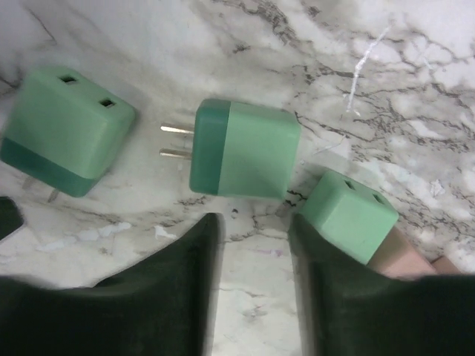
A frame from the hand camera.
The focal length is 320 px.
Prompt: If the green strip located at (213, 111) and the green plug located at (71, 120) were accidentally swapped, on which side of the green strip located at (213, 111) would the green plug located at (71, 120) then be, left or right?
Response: right

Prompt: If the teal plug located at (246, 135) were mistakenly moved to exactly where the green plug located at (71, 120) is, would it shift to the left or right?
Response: left

